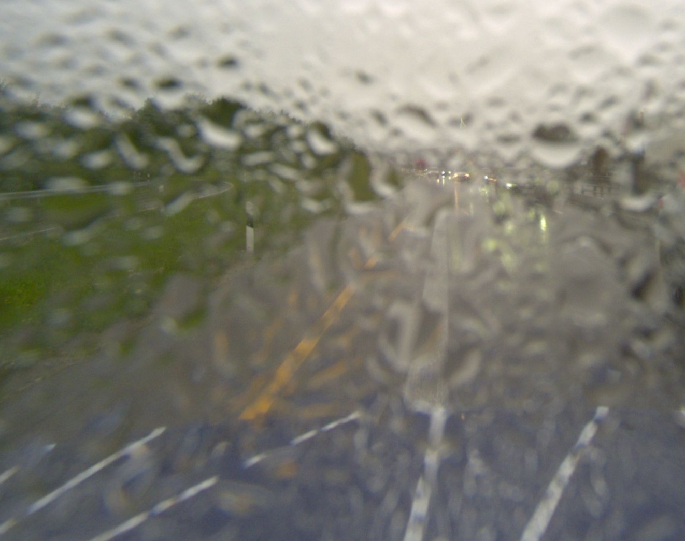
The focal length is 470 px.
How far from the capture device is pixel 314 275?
26.3ft

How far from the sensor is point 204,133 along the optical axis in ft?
244

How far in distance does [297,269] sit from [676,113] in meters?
15.7

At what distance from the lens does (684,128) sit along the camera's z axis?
1441cm

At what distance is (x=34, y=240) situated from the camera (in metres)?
12.4

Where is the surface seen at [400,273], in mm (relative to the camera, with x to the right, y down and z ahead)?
(983, 39, 7712)

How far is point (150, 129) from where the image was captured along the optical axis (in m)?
81.2

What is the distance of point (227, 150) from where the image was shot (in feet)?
249

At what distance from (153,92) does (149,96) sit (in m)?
0.91

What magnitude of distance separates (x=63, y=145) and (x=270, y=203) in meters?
20.4

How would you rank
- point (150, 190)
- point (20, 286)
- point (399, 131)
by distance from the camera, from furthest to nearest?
point (399, 131)
point (150, 190)
point (20, 286)

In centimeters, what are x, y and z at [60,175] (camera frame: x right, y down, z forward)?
(-1804, -668, 3538)

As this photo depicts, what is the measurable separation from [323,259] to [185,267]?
2.33 m

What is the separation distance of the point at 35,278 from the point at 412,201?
54.9 ft

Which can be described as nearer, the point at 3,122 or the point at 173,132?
the point at 3,122

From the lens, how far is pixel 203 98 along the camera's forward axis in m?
80.4

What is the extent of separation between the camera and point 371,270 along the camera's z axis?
8054 mm

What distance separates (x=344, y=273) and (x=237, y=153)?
246 feet

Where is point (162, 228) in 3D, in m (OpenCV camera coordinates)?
(-5.04, -1.38, 15.41)

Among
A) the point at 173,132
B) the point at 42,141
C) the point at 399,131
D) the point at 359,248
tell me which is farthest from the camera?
the point at 173,132

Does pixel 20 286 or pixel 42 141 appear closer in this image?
pixel 20 286

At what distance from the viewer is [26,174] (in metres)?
29.4

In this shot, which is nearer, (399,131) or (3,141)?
(3,141)
